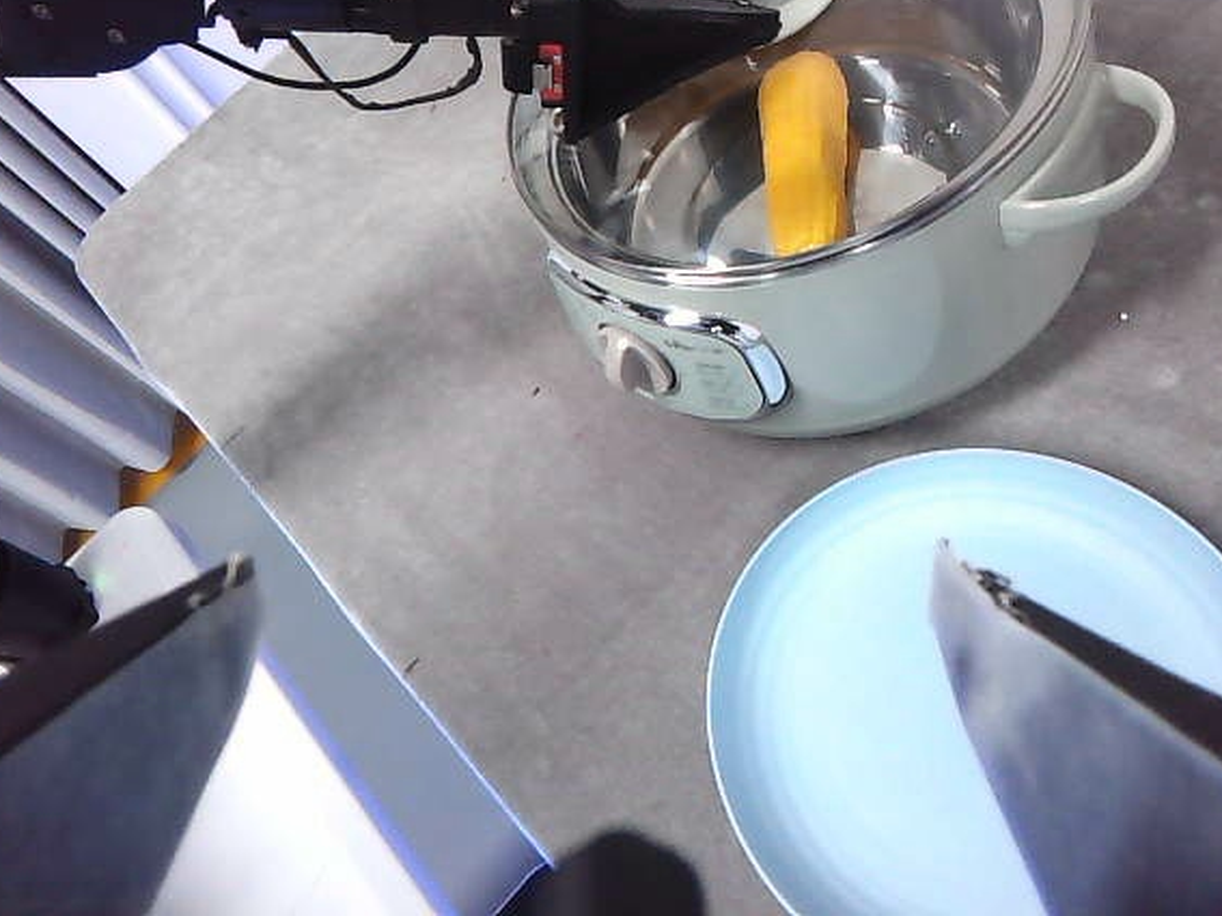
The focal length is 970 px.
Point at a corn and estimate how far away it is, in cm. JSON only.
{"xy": [807, 87], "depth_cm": 45.7}
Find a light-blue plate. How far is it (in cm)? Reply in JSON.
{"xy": [858, 798], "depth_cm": 36.8}
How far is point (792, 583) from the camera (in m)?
0.412
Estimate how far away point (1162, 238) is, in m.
0.442
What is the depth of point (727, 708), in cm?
39.4
